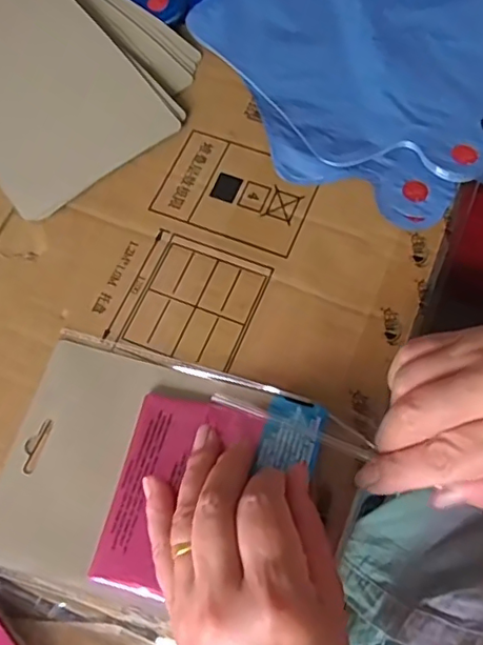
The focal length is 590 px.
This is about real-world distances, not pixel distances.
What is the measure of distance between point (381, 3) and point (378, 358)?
0.261 metres

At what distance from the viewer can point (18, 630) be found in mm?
278

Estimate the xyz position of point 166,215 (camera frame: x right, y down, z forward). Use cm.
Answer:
(-4.5, -6.5, 35.7)

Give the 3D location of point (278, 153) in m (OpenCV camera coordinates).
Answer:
(0.023, -0.106, 0.366)

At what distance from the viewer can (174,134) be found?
376 mm

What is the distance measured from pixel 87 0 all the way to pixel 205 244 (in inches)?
8.39

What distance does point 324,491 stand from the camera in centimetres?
29.6

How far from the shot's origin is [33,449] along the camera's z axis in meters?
0.309

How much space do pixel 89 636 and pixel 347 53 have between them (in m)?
0.372

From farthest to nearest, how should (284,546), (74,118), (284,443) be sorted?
(74,118), (284,443), (284,546)

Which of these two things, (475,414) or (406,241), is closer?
(475,414)

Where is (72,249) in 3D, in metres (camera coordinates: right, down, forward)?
(-0.099, -0.043, 0.352)

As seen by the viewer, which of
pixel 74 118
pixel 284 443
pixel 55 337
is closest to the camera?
pixel 284 443

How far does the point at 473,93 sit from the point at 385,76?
0.058 metres

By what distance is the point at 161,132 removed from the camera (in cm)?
37.5

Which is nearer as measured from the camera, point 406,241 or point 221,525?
point 221,525

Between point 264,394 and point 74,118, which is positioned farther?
point 74,118

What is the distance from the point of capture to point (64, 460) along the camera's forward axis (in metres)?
0.306

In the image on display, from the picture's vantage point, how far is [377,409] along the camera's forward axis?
0.303 meters

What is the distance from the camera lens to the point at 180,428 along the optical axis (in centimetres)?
30.0

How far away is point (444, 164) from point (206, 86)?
0.164 metres

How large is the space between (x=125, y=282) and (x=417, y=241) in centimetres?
17.1

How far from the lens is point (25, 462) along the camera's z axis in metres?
0.307
